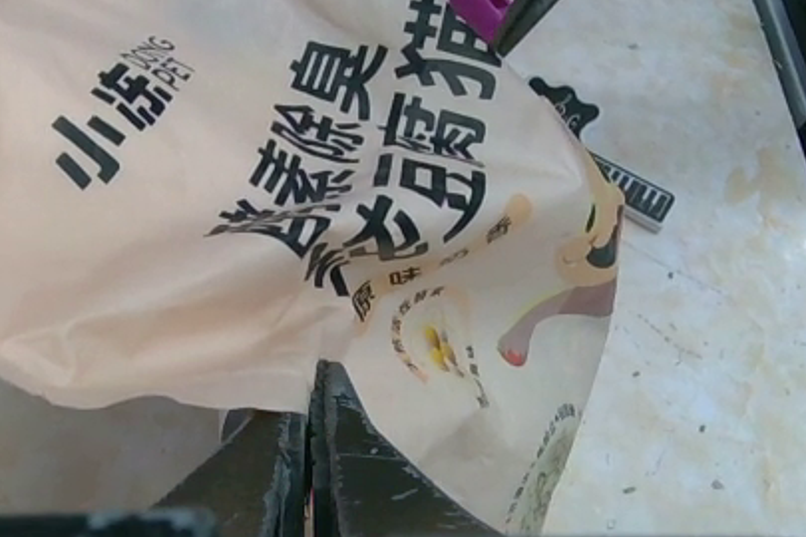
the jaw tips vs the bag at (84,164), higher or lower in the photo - Lower.
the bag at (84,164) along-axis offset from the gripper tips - 2.1 centimetres.
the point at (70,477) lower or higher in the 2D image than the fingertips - Lower.
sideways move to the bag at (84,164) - 4.0 centimetres left.
